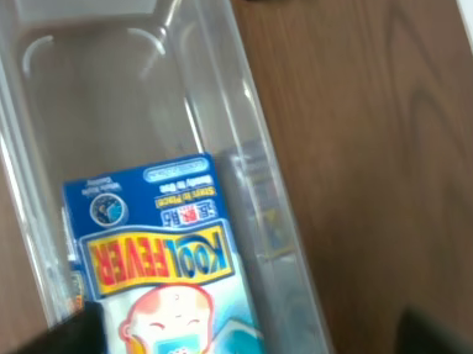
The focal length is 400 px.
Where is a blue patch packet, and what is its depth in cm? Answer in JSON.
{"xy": [153, 258], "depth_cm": 26.5}
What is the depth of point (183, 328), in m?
0.27
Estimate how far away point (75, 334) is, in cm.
7.9
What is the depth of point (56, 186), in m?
0.27
